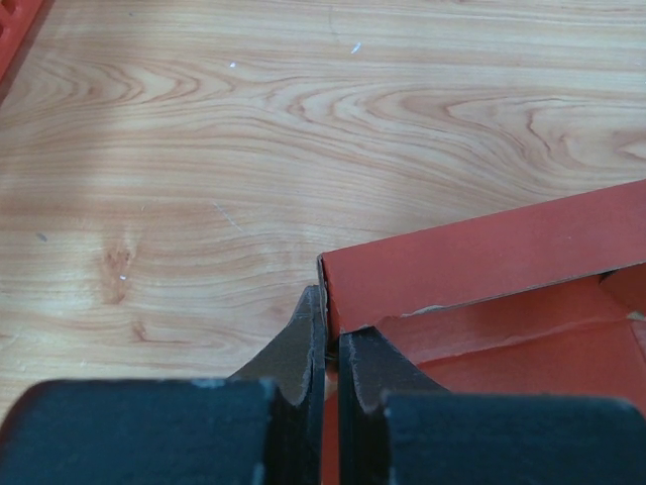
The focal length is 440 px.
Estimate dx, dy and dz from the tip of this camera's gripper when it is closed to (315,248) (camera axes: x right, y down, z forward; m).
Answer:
(-0.007, -0.016, 0.046)

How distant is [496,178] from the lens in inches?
7.82

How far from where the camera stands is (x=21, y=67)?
23.5cm

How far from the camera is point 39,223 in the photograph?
208 mm

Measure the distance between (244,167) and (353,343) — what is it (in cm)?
13.5

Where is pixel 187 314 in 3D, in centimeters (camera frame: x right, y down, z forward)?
(-5.8, 3.1, 19.0)

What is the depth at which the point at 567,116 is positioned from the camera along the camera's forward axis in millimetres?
206

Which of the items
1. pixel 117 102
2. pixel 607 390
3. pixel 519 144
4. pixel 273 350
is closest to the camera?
pixel 273 350

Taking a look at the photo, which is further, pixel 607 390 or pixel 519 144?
pixel 519 144

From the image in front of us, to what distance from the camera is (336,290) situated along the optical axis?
0.347 ft

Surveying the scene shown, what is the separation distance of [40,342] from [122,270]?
45 mm

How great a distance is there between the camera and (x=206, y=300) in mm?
191

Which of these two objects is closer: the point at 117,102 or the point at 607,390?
the point at 607,390

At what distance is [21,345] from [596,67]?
11.76 inches

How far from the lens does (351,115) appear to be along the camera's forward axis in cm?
21.4

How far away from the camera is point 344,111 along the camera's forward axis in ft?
0.703

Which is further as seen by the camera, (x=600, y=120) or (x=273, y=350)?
(x=600, y=120)

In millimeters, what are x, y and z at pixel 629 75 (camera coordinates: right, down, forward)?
(152, -83, 210)

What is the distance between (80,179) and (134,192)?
0.095 feet

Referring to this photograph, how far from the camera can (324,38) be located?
0.748 feet

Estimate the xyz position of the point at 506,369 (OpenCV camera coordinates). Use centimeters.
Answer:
(7.4, 5.1, 17.3)

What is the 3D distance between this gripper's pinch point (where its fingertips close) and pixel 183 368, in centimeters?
7.8

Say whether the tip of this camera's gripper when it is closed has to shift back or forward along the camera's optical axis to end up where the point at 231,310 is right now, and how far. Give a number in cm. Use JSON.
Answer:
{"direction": "forward", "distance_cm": 4.0}

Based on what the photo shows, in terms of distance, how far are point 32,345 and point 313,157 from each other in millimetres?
149

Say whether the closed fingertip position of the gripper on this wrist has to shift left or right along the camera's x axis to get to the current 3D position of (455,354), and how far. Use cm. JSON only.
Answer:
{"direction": "right", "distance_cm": 5.1}

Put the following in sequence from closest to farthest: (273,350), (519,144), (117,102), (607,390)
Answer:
(273,350)
(607,390)
(519,144)
(117,102)

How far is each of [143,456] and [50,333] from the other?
0.638ft
